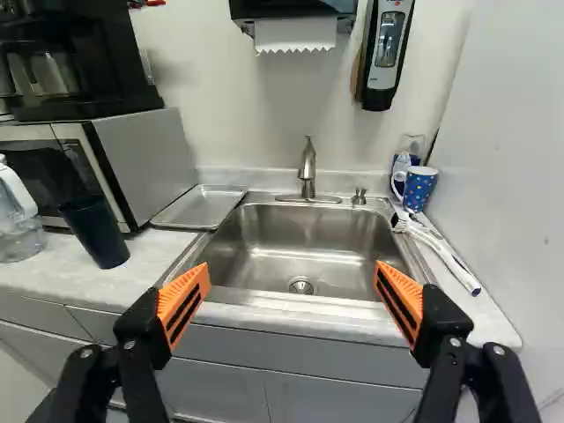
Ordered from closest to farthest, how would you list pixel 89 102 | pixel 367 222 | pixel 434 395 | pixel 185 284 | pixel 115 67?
pixel 434 395 < pixel 185 284 < pixel 89 102 < pixel 115 67 < pixel 367 222

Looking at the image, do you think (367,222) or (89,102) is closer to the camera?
(89,102)

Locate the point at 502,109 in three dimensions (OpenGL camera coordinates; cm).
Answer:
(44.9, 23.3, -42.9)

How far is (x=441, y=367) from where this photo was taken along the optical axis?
0.09 metres

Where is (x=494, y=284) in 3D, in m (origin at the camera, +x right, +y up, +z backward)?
(0.416, -0.131, -0.419)

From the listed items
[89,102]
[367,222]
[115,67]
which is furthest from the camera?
[367,222]

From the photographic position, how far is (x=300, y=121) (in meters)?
0.78

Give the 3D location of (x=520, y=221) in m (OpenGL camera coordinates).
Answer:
(0.420, -0.004, -0.373)

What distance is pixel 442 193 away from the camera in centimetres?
63.4

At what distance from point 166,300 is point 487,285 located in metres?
0.59

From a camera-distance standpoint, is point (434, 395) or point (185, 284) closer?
point (434, 395)

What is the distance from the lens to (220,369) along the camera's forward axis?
0.53 metres

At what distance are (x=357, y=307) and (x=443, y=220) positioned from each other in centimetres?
41.6

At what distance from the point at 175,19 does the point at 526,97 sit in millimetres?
957

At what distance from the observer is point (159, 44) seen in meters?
0.70

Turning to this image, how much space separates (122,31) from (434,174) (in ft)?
3.17

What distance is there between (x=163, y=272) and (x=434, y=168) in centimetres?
85.9

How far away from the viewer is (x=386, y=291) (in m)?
0.16

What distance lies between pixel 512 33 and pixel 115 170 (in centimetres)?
94.1

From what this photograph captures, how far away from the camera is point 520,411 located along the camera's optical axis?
0.242ft

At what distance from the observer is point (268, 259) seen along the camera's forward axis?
32.56 inches

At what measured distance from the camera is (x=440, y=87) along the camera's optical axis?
66.4cm

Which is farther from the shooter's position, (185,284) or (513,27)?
(513,27)
